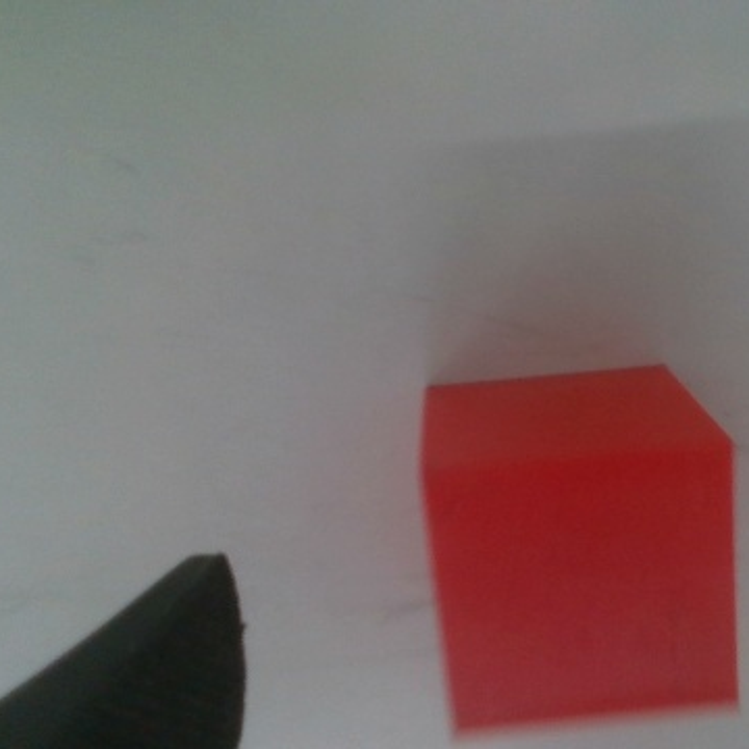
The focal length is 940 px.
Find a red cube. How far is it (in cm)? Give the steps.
Position in the image: (577, 460)
Opposite edges: (434, 559), (730, 533)
Span in pixels = √((730 - 434)² + (559 - 533)²) = 297 px
Physical span ≈ 4.7 cm
Distance = focal length × physical span / span in pixels = 940 × 4.7 / 297 = 14.9 cm
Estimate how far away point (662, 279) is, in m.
0.185
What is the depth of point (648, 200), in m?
0.181
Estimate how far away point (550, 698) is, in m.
0.153
